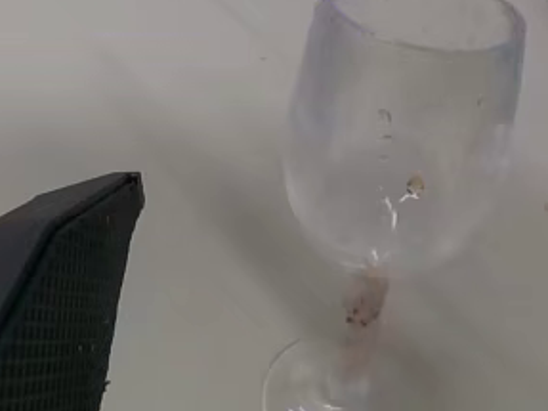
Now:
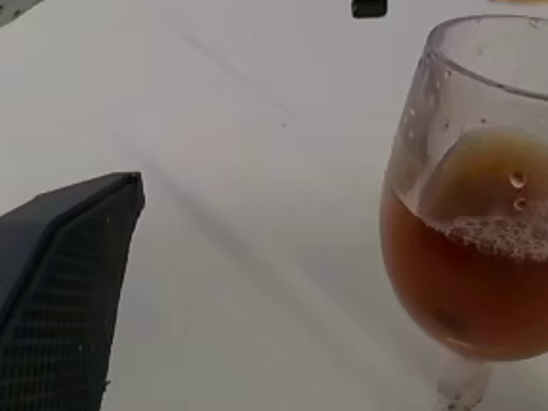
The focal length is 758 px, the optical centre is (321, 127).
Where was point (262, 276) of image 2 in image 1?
[220, 198]
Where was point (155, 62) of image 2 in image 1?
out of view
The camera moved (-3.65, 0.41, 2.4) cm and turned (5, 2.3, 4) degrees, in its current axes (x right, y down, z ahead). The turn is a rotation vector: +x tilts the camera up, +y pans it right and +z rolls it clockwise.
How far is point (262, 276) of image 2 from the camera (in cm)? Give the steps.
Same point in image 1: (220, 198)
Lens distortion: small
With the camera's turn undone = (220, 198) rotated by (-5, -2.3, -4) degrees = (195, 274)
Disparity in x = 195 - 262 = -67 px
Pixels from centre = 195 - 321 = -126 px
Depth = (focal length * move right - pixels from centre * move ahead) / disparity = (758 * (-3.65) - (-126) * 2.4) / (-67) = (-2766.7 - (-302.4)) / (-67) = -2464.3 / (-67) = 36.8 cm
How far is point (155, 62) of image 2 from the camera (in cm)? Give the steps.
Same point in image 1: out of view, so can't triangulate
Estimated depth: about 57.7 cm
